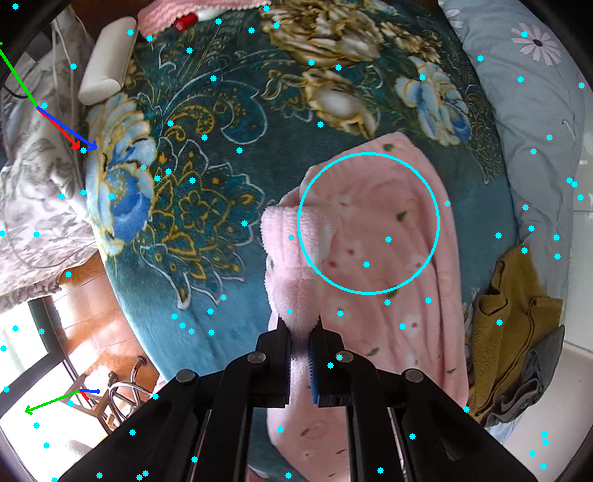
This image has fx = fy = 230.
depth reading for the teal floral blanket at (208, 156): 22.9 cm
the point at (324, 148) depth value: 25.2 cm
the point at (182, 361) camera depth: 24.0 cm
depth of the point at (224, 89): 22.3 cm
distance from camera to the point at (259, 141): 23.8 cm
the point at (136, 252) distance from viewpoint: 22.3 cm
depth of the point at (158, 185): 22.1 cm
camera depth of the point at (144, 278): 22.6 cm
